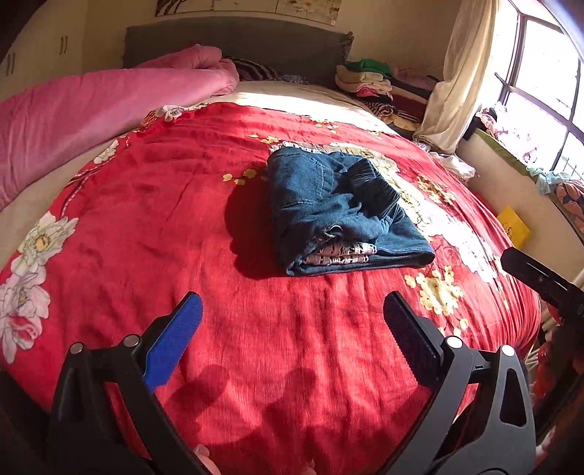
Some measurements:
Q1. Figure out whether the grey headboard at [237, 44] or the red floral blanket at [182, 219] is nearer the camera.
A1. The red floral blanket.

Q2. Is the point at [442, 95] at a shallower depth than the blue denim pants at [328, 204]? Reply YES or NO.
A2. NO.

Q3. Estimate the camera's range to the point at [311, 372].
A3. 143 mm.

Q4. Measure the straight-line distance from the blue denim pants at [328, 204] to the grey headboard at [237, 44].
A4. 2023 mm.

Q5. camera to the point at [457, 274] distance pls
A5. 243 mm.

